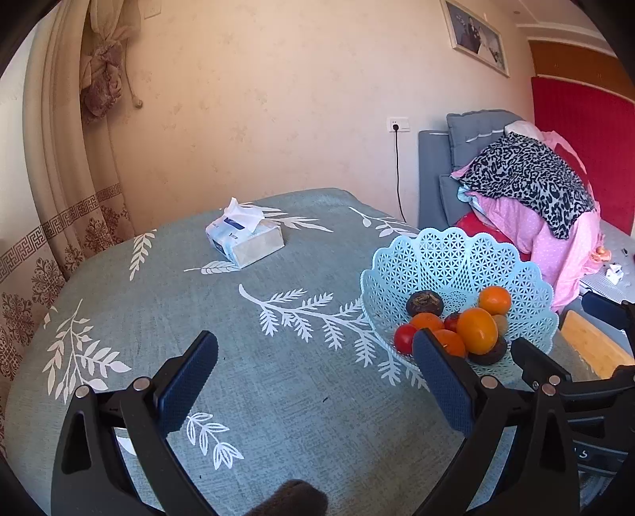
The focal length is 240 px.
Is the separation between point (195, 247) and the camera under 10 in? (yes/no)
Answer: no
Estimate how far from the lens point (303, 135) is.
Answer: 43.4 in
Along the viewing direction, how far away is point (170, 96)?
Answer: 30.3 in
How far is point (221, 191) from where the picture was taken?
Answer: 42.1 in
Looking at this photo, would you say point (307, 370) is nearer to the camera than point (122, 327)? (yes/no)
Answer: yes
